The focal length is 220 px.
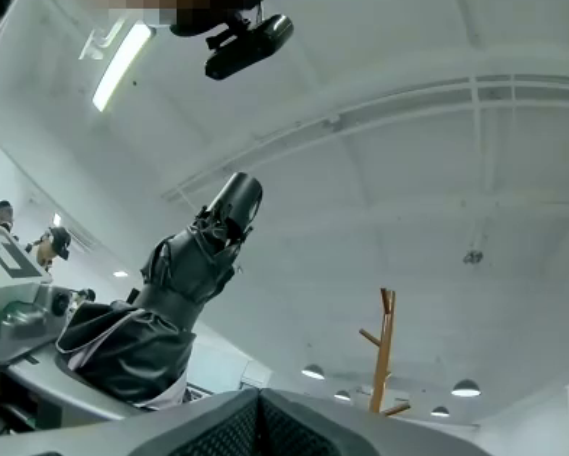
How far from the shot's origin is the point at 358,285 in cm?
375.5

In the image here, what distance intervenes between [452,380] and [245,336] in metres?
5.779

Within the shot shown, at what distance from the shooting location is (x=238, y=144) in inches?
97.49

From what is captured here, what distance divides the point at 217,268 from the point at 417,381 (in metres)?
7.304

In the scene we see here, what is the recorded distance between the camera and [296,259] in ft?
12.700

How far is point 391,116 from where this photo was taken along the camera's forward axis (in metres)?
1.852

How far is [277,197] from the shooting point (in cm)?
311.6

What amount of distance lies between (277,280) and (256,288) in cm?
59.6

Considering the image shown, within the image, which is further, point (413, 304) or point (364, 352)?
point (364, 352)

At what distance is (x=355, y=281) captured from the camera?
3718 mm

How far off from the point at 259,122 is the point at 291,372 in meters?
6.322

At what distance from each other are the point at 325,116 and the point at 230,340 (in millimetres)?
4535

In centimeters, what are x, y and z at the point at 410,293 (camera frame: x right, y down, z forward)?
(218.6, 102.5, 340.8)

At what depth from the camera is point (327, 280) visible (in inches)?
155.67

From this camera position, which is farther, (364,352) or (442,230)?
(364,352)

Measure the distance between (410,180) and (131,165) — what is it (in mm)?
3999

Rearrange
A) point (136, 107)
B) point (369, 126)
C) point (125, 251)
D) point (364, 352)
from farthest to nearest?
point (364, 352)
point (125, 251)
point (136, 107)
point (369, 126)

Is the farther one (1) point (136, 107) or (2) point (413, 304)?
(2) point (413, 304)

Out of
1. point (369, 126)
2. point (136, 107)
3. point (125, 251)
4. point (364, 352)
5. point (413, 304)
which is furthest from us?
point (364, 352)

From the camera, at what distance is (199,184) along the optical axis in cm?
314.9

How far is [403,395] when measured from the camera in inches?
194.16

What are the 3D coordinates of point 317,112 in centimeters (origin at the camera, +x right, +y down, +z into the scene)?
(31.7, -107.9, 200.1)

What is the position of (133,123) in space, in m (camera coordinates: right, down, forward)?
(-2.087, -1.611, 2.691)
